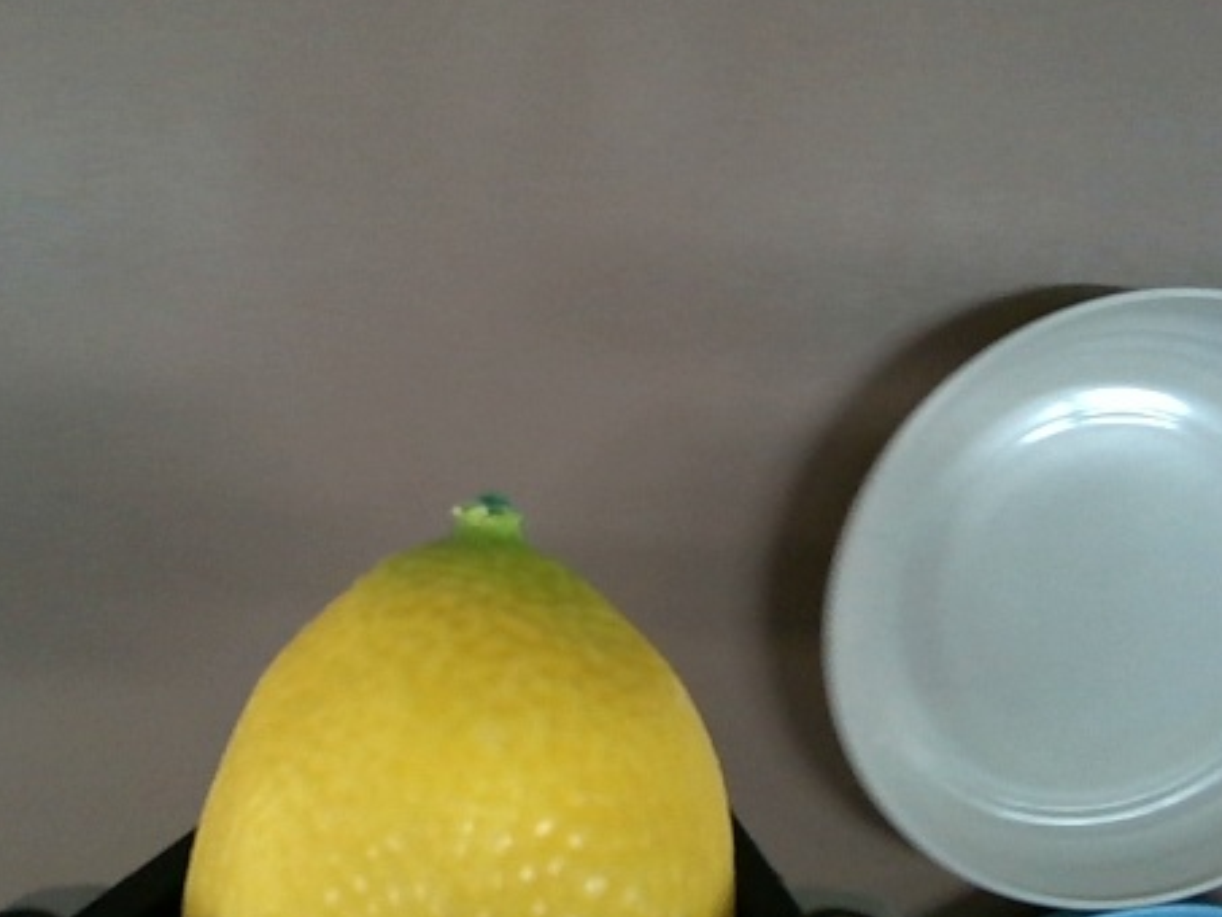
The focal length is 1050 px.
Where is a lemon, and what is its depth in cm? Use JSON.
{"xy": [459, 877], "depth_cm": 9.5}
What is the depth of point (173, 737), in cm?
32.6
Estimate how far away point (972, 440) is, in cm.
31.6
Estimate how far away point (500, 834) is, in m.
0.097
